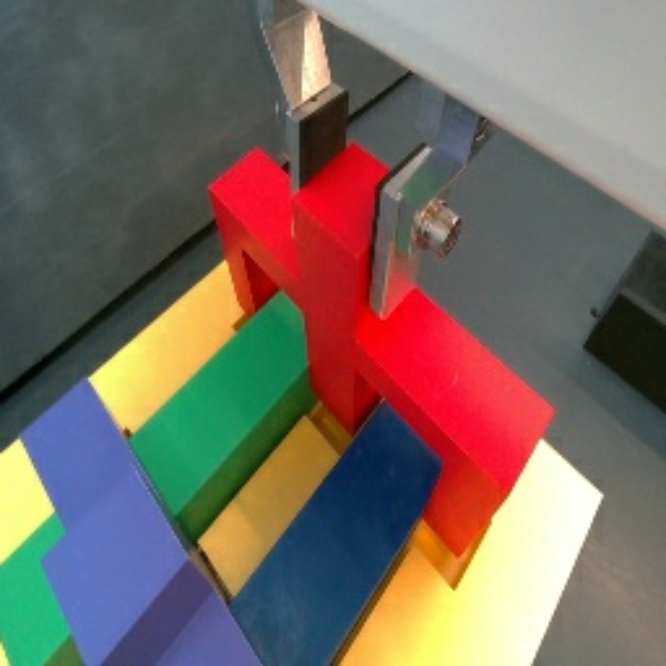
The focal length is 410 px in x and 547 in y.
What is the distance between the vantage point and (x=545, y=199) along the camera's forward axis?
1.257 feet

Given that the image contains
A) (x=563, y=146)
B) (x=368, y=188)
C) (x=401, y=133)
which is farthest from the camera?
(x=401, y=133)

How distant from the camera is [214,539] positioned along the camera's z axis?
189 millimetres

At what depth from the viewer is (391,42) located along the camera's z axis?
0.259 feet

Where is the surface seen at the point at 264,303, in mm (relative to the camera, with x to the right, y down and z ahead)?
(-34, -14, 228)

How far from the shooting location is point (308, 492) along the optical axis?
0.199m

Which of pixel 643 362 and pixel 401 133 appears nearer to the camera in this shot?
pixel 643 362

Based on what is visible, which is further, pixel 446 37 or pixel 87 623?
pixel 87 623

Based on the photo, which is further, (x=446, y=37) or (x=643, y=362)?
(x=643, y=362)

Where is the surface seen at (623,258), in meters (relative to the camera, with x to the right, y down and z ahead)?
(0.257, -0.050, 0.349)

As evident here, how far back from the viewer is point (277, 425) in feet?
0.668

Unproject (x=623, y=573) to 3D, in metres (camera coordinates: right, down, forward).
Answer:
(0.173, 0.103, 0.234)

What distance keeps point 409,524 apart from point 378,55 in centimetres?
40.0

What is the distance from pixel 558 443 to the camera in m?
0.270

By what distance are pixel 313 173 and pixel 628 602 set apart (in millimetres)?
249

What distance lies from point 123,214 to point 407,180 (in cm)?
27.2

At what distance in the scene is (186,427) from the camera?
18.5 centimetres

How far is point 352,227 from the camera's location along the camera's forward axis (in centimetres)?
12.8

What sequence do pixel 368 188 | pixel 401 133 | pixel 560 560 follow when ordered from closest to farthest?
pixel 368 188
pixel 560 560
pixel 401 133

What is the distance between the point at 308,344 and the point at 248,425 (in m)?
0.039

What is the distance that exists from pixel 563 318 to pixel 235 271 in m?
0.255

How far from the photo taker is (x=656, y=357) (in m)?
0.268

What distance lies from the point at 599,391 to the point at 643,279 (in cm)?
8.7
